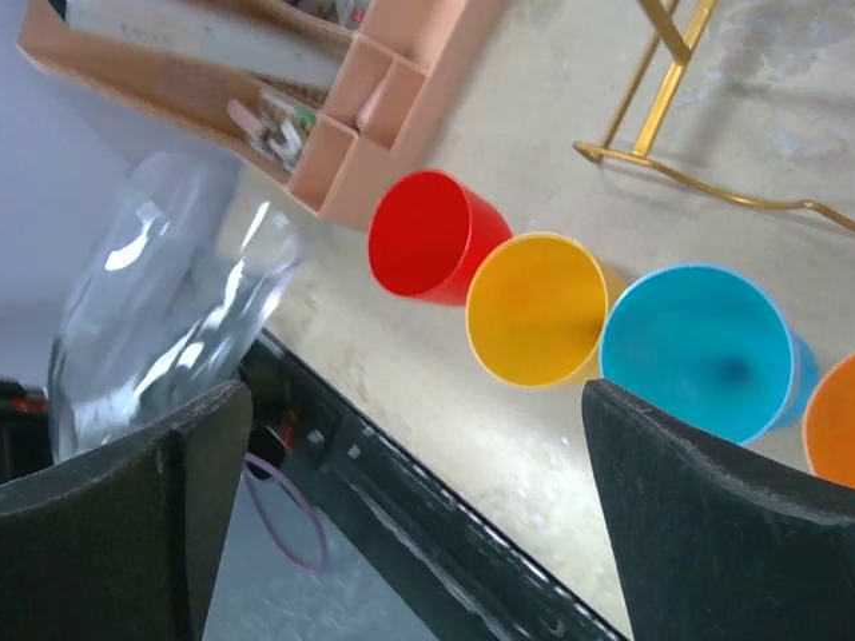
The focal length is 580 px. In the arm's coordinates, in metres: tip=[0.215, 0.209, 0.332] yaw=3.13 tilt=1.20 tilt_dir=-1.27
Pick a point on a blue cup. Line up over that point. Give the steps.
Blue cup: at (704, 353)
Spot straight below the gripper: (709, 421)
Gap right in the picture ≈ 0.017 m
Gap up in the picture ≈ 0.037 m
Picture right, in the arm's axes = (cos(yaw), sin(yaw)) = (cos(3.13), sin(3.13)) = (-1.000, 0.012)
Picture up, in the arm's axes = (-sin(yaw), cos(yaw)) = (-0.012, -1.000)
Move = gap right × picture right + gap up × picture up = 0.017 × (-1.000, 0.012) + 0.037 × (-0.012, -1.000) = (-0.017, -0.037) m
New position = tip + move = (0.215, 0.209) + (-0.017, -0.037) = (0.198, 0.172) m
Length of the move = √((-0.017)² + (-0.037)²) = 0.041 m
Lined up before the move (within 0.02 m)? 0.041 ≥ 0.02, so no
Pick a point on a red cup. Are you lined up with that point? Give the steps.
Red cup: at (437, 227)
Spot straight below the gripper: (709, 421)
Gap right in the picture ≈ -0.142 m
Gap up in the picture ≈ 0.137 m
Picture right, in the arm's axes = (cos(yaw), sin(yaw)) = (cos(3.13), sin(3.13)) = (-1.000, 0.012)
Picture up, in the arm's axes = (-sin(yaw), cos(yaw)) = (-0.012, -1.000)
Move = gap right × picture right + gap up × picture up = -0.142 × (-1.000, 0.012) + 0.137 × (-0.012, -1.000) = (0.140, -0.139) m
New position = tip + move = (0.215, 0.209) + (0.140, -0.139) = (0.355, 0.070) m
Length of the move = √(0.140² + (-0.139)²) = 0.197 m
Lined up (within 0.02 m)? 0.197 ≥ 0.02, so no
